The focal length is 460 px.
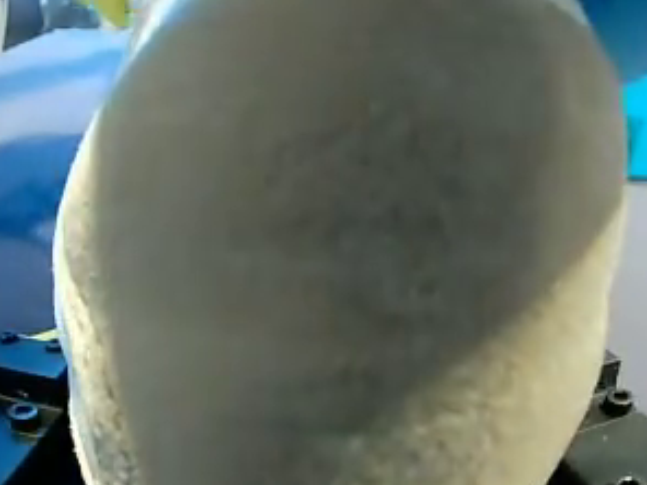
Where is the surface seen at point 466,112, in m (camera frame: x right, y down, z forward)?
(0.015, -0.013, 0.044)

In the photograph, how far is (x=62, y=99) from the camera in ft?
1.15

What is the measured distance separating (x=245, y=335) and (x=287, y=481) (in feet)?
0.06

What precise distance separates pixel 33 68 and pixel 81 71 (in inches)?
2.68

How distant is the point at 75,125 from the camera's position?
304mm

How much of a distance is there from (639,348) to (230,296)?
0.672 ft

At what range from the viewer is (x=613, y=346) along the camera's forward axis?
0.575 ft

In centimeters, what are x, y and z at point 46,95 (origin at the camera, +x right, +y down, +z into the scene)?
(-25.9, -12.7, 35.7)

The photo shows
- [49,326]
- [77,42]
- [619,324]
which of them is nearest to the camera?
[49,326]

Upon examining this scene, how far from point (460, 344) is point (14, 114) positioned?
384mm

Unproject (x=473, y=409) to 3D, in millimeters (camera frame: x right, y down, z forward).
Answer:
(17, 20, 49)

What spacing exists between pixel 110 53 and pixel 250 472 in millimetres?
626

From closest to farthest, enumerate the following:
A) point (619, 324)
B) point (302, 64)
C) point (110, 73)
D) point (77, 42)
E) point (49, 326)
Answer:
point (302, 64)
point (49, 326)
point (619, 324)
point (110, 73)
point (77, 42)

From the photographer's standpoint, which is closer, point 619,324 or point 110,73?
point 619,324

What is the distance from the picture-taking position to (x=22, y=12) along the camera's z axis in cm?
149.9

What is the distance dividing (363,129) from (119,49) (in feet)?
2.18

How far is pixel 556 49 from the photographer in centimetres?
4.4

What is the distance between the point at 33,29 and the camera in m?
1.60

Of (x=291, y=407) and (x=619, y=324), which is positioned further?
(x=619, y=324)

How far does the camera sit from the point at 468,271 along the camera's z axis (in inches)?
1.88

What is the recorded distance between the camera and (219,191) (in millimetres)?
47

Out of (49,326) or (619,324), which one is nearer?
(49,326)

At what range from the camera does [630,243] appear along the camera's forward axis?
0.26 m
